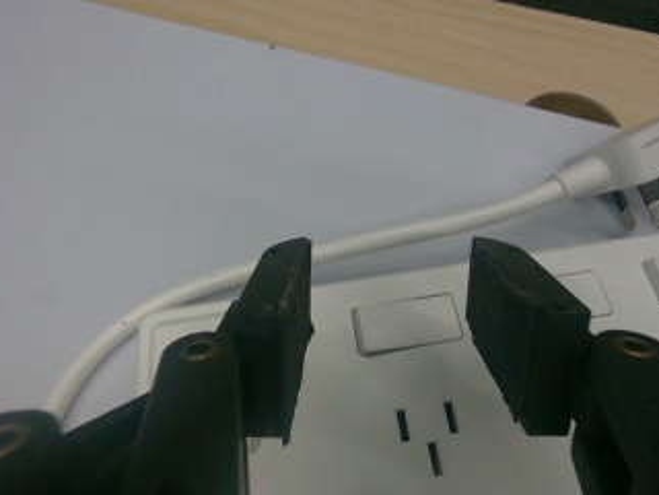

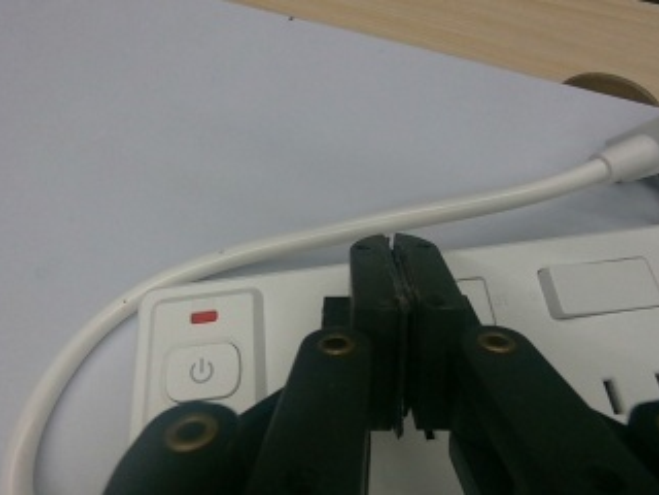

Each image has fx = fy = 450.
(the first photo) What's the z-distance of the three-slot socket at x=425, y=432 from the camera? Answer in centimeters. about 11.3 cm
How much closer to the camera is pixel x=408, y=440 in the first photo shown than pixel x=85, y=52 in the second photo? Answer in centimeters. 9.2 cm
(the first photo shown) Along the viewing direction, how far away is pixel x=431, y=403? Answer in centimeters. about 11.6 cm
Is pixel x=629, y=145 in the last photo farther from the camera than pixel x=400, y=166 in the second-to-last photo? no
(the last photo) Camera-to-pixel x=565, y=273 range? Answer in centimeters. about 11.2 cm
